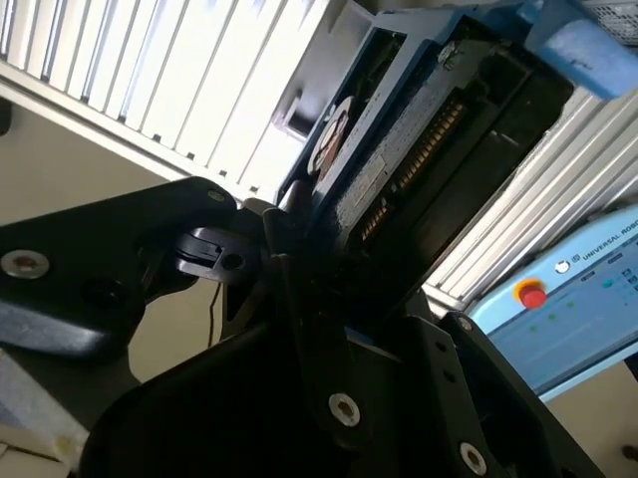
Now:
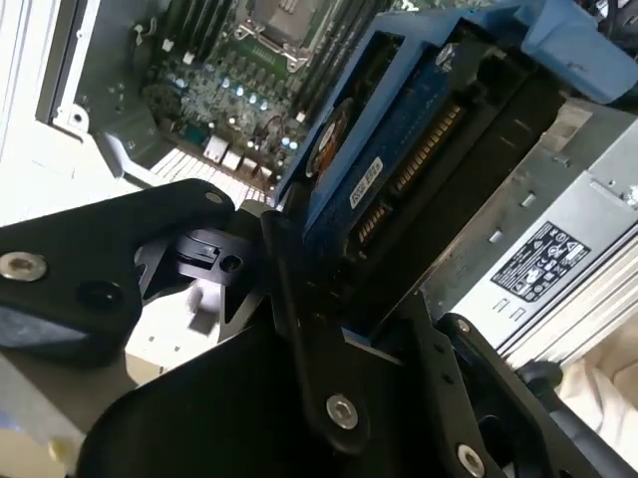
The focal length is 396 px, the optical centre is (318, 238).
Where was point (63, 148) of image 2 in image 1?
out of view
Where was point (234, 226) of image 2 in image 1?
on the gripper
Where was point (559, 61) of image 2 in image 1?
moved
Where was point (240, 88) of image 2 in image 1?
out of view
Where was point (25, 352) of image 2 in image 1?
on the gripper
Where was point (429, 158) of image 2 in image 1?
moved
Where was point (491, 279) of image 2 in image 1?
out of view
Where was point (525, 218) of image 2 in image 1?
out of view
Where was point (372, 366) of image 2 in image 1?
on the gripper
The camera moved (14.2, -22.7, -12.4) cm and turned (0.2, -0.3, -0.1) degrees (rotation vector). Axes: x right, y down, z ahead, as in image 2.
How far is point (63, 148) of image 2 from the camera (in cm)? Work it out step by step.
Match in image 1: out of view, so can't triangulate
Depth: about 26.5 cm
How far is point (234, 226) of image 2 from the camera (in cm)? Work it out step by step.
Match in image 1: it moves with the camera, so can't triangulate
Depth: about 10.9 cm
